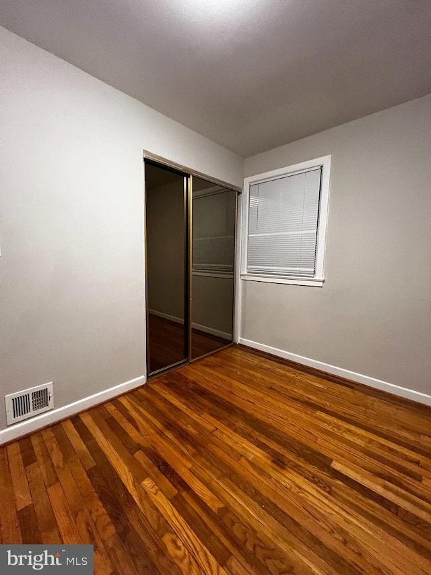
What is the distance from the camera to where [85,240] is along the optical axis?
5.92ft

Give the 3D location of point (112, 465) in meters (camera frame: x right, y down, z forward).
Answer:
(-0.63, 1.09, 1.38)

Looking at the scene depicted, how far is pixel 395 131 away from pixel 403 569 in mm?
2926

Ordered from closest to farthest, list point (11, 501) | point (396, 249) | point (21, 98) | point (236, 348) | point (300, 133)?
point (11, 501)
point (21, 98)
point (396, 249)
point (300, 133)
point (236, 348)

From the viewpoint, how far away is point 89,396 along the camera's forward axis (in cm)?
192

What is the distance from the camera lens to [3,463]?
4.54 feet

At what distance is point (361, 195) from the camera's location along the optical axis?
7.47ft

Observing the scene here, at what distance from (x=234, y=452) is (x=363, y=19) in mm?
2715

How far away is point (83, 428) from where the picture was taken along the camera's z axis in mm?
1687

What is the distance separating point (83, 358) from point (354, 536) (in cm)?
200

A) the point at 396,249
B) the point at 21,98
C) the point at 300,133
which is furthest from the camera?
the point at 300,133

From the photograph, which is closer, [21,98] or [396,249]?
[21,98]

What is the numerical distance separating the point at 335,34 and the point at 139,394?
3027 mm

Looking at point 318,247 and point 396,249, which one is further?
point 318,247

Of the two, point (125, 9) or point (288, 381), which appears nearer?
point (125, 9)

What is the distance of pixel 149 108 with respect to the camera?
2094mm

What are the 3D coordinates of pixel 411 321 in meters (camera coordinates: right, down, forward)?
(1.80, 0.31, 2.08)

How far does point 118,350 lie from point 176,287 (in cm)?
120

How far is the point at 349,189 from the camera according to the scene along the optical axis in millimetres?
2344

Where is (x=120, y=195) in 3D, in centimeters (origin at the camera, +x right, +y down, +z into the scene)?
(-83, -81, 198)

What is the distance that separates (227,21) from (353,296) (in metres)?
2.40

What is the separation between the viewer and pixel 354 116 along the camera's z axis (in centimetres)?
218

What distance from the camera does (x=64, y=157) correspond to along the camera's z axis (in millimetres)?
1654
